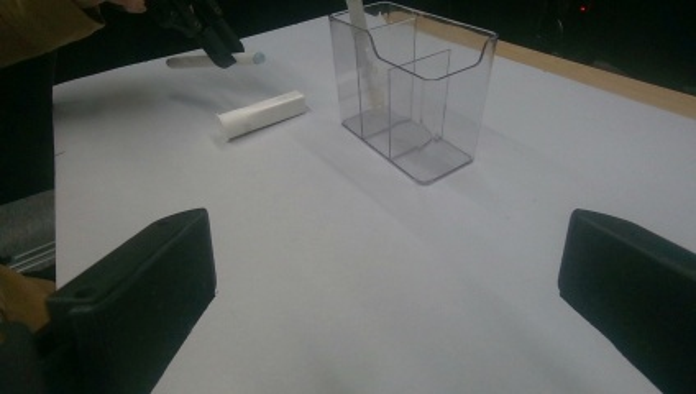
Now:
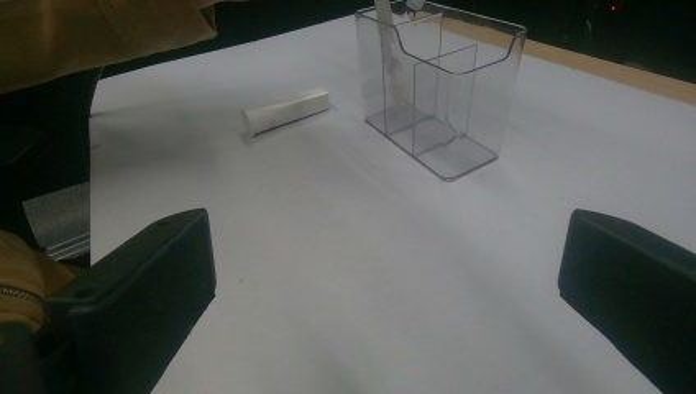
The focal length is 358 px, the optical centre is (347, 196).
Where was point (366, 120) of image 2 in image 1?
[343, 124]
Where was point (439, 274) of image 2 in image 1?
[416, 280]
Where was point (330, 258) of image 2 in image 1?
[307, 266]
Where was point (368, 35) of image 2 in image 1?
[342, 39]
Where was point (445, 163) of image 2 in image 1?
[421, 166]
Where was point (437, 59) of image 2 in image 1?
[411, 64]
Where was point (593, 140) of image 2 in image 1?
[564, 142]
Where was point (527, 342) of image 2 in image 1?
[503, 346]
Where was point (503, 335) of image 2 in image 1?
[479, 340]
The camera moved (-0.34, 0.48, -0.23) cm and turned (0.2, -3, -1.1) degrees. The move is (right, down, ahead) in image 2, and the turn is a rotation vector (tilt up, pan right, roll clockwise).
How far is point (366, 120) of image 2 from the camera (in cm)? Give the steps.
Match in image 1: (343, 124)
Lens distortion: small
Corrected for the turn = (343, 124) rotated by (-0.2, 3, 1.1) degrees = (363, 125)
Shift in y = 125 - 120 = 5 px, too small to triangulate
Depth by eye ~ 35.1 cm
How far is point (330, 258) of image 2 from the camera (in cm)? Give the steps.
Match in image 1: (307, 266)
Lens distortion: small
Corrected for the turn = (307, 266) rotated by (-0.2, 3, 1.1) degrees = (325, 266)
Shift in y = 266 - 258 = 8 px, too small to triangulate
Depth by eye ~ 22.9 cm
